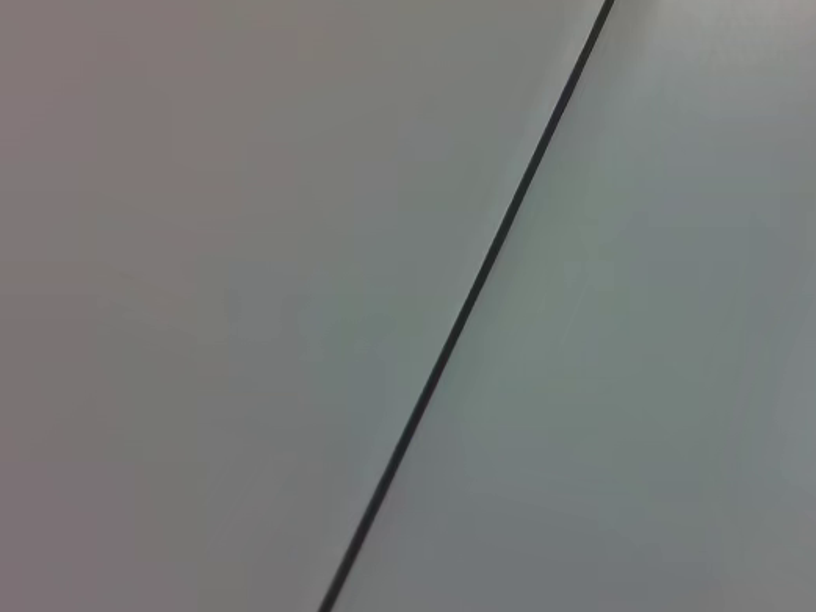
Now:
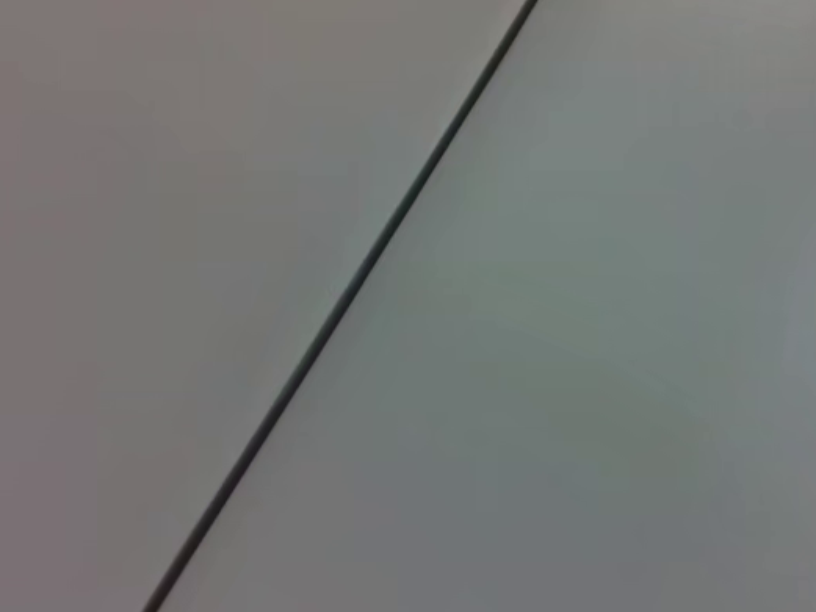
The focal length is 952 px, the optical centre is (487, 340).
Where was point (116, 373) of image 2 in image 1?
[176, 597]
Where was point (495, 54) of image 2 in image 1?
[494, 244]
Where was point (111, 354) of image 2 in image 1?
[170, 580]
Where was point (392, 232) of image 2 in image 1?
[416, 422]
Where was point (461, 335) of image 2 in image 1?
[491, 517]
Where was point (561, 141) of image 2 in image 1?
[564, 319]
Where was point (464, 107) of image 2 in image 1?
[471, 296]
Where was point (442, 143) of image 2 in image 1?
[454, 332]
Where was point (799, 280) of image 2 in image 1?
[802, 430]
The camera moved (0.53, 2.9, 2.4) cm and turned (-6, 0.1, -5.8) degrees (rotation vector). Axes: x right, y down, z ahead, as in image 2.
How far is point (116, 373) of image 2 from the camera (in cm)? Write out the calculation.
In image 1: (176, 597)
Lens distortion: small
Without the rotation = (176, 597) rotated by (6, -0.1, 5.8) degrees = (162, 461)
Parallax in y = 461 - 373 = 88 px
Pixels from centre = 461 - 340 = 121 px
Depth = (focal length * move down - pixels from centre * move ahead) / parallax = (952 * 2.9 - 121 * 2.4) / 88 = (2760.8 - 290.4) / 88 = 2470.4 / 88 = 28.1 cm
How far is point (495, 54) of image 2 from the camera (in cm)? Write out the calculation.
In image 1: (494, 244)
Lens distortion: small
Without the rotation = (494, 244) rotated by (6, -0.1, 5.8) degrees = (507, 143)
Parallax in y = 143 - 54 = 89 px
Pixels from centre = 143 - 340 = -197 px
Depth = (focal length * move down - pixels from centre * move ahead) / parallax = (952 * 2.9 - (-197) * 2.4) / 89 = (2760.8 - (-472.8)) / 89 = 3233.6 / 89 = 36.3 cm
